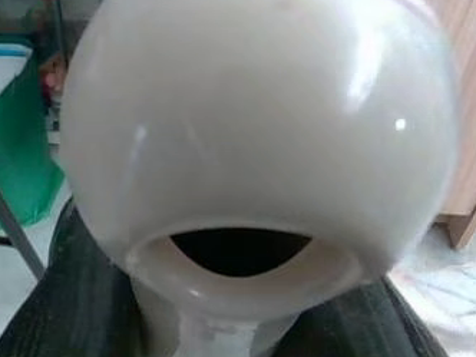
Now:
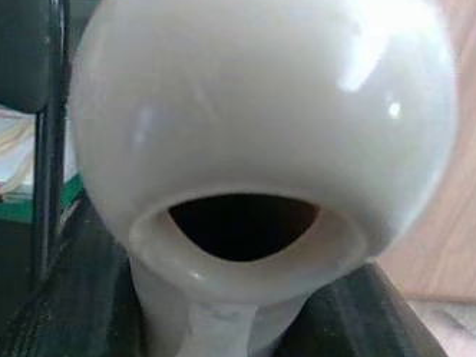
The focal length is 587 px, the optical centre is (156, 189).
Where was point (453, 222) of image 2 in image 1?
hidden
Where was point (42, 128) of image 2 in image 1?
out of view
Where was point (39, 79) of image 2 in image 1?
out of view
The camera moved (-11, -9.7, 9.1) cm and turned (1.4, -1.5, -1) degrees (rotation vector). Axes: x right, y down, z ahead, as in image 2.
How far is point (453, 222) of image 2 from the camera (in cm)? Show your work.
Match in image 1: hidden, so can't triangulate
Depth by eye ≈ 74.3 cm
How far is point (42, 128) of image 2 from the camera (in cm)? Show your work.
Match in image 1: out of view, so can't triangulate
Depth by eye ≈ 38.4 cm
